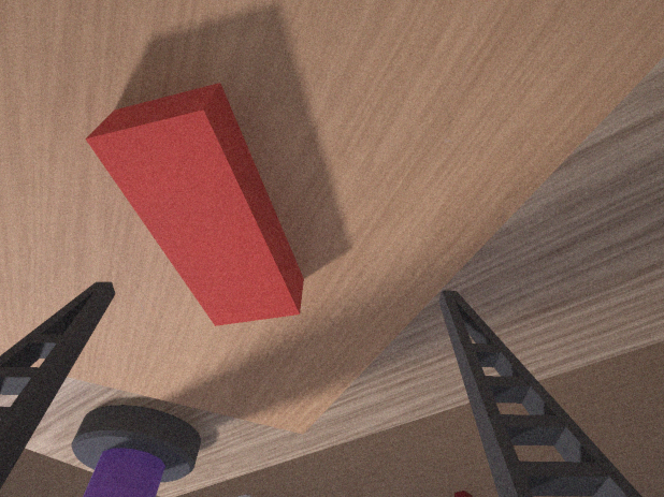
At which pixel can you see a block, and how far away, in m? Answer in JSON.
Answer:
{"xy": [203, 202], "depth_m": 0.153}

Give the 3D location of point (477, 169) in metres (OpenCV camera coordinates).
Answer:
(0.056, -0.031, 0.165)

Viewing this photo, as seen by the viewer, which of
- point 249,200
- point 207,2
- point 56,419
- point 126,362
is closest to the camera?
point 207,2

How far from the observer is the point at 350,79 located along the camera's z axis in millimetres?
144

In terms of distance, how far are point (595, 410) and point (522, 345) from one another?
6.341ft

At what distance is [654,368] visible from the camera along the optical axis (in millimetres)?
1560

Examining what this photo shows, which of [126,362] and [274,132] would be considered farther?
[126,362]

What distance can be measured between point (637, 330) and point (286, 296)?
0.19 metres

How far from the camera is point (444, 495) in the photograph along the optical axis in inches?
97.63

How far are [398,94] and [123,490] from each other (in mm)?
303

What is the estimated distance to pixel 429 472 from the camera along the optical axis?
2.27 metres

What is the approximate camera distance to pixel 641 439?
193.0 centimetres

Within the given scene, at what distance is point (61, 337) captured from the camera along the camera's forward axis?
9.4 cm

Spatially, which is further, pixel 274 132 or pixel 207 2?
pixel 274 132

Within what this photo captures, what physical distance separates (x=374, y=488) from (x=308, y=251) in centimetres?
266.4

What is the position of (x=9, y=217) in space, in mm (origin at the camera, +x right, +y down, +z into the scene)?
(-144, -14, 190)

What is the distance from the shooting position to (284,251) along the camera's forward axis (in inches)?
7.29

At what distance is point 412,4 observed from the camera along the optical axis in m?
0.13
